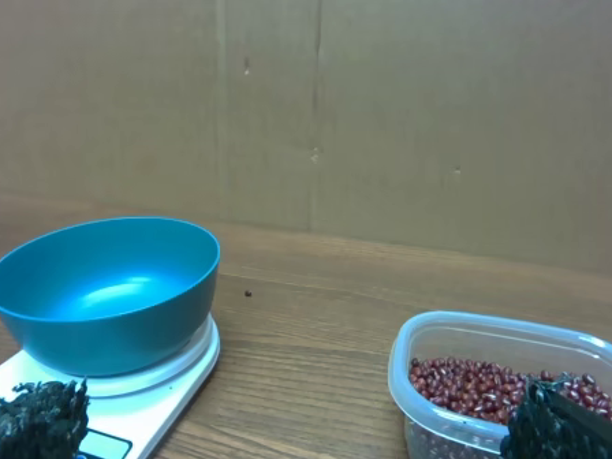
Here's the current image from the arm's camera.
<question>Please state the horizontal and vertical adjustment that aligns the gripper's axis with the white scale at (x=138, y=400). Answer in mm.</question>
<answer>118mm to the left, then 160mm down</answer>
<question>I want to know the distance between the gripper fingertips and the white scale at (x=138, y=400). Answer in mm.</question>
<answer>259mm</answer>
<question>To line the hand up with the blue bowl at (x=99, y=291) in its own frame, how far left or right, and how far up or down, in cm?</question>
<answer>18.6cm to the left, then 13.3cm down</answer>
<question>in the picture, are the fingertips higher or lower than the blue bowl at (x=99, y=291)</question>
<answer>lower</answer>
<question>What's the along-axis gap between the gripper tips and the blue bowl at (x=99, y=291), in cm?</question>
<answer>27.1cm</answer>
